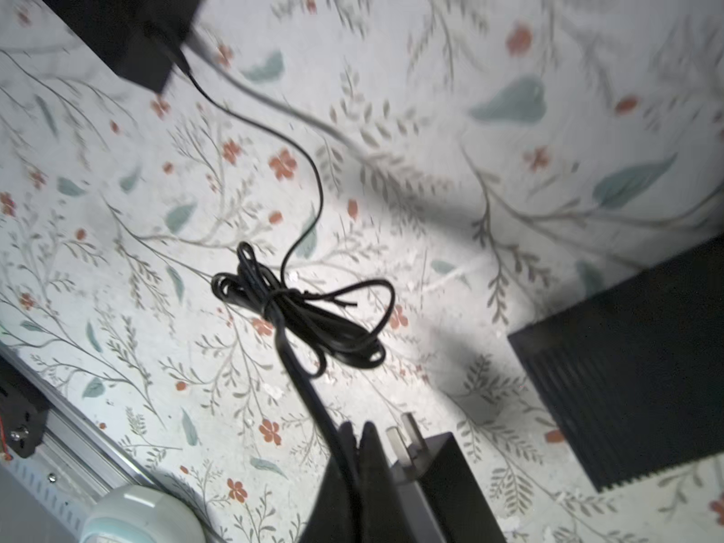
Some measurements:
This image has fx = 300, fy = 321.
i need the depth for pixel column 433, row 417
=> 181mm
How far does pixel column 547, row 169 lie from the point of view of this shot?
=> 142mm
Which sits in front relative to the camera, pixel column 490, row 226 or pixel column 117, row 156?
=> Pixel column 490, row 226
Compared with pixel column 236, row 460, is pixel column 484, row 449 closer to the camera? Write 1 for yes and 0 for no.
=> 1
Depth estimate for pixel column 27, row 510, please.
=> 323mm
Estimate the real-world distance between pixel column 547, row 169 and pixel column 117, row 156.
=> 265mm
